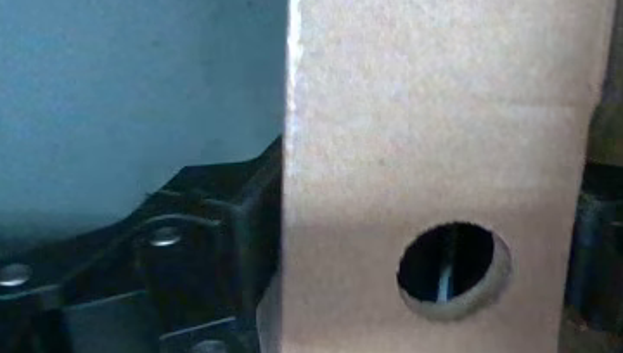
1. Estimate how far the spot at pixel (386,85) lies from the box @ (456,42) in the physical scene. Reply in plain English.
About 0.013 m, straight-line.
2. The spot at pixel (77,184) from the spot at pixel (106,130), distance? Reply in plain English.
That's roughly 0.025 m.
3. Depth estimate for the spot at pixel (263,108), please. Reply in plain English.
It's about 0.292 m away.
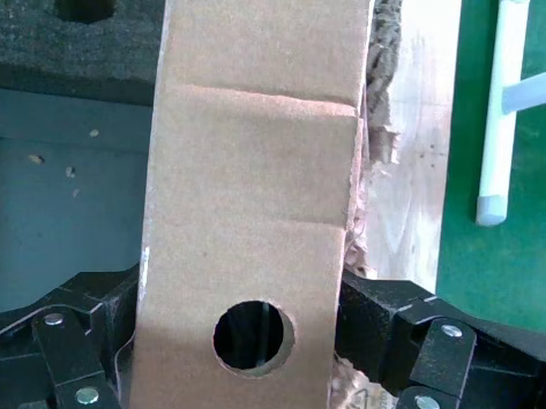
4. Estimate how far the black foam inserts @ (2,23) lies from the box @ (251,161) in the physical scene. Reply in plain English.
About 0.298 m, straight-line.
5. The spot at pixel (107,173) from the spot at pixel (281,294), distance? Reply in plain English.
That's roughly 0.339 m.
6. Depth estimate for the box @ (251,161), please. Reply in plain English.
It's about 0.125 m away.
